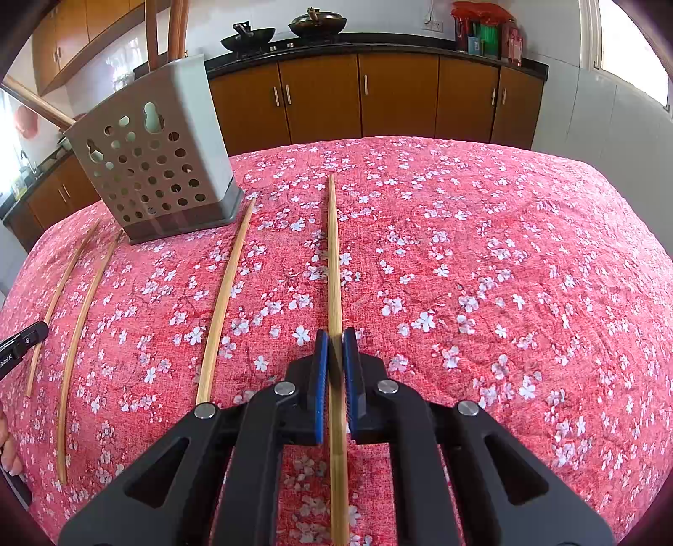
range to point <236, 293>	15 cm
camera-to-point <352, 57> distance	91 cm
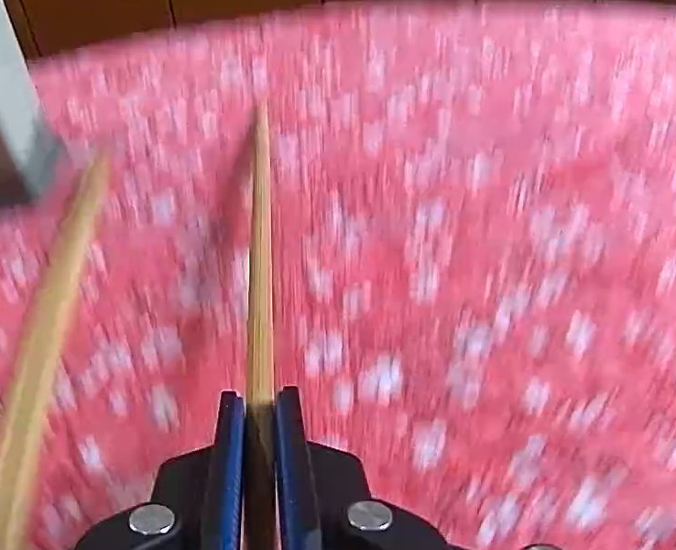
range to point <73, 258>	21 cm
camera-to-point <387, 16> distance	34 cm
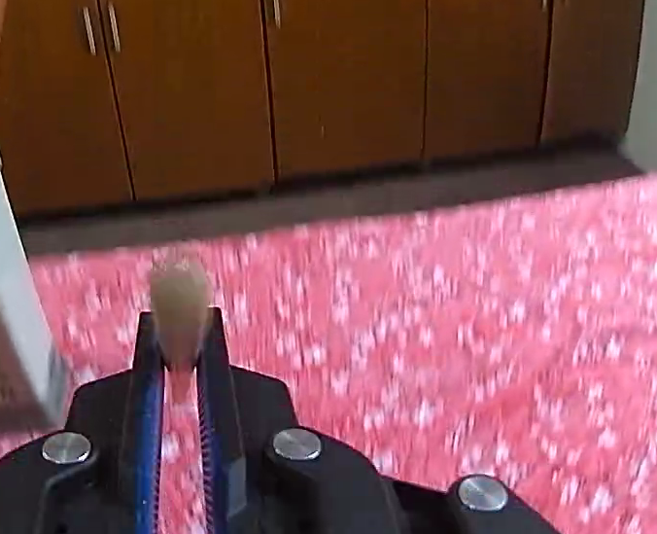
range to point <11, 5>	113 cm
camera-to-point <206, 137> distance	147 cm
